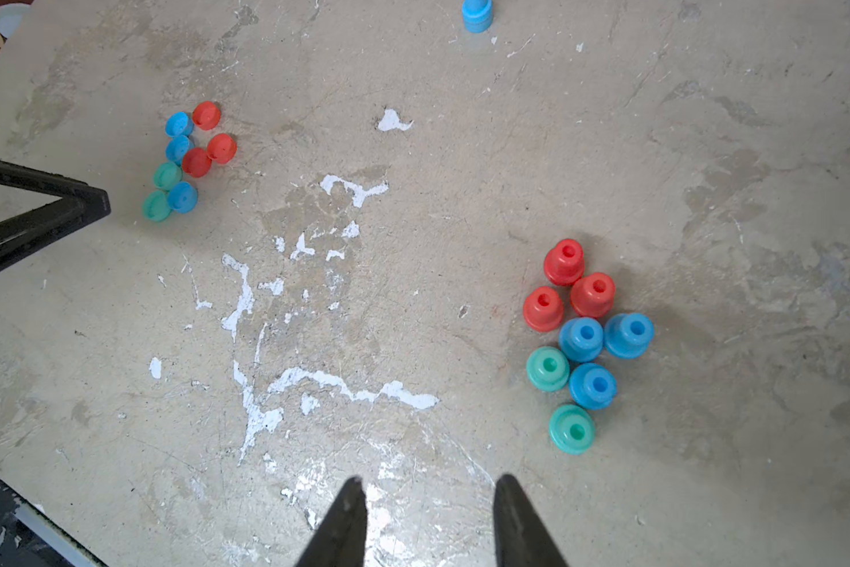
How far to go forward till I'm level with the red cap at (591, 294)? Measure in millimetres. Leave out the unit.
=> 137
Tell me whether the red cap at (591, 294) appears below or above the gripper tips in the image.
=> above
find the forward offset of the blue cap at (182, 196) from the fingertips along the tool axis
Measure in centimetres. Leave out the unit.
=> 28.4
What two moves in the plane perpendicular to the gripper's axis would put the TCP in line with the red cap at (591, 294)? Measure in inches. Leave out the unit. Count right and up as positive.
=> +3.7, -0.9
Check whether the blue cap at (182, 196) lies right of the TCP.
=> no
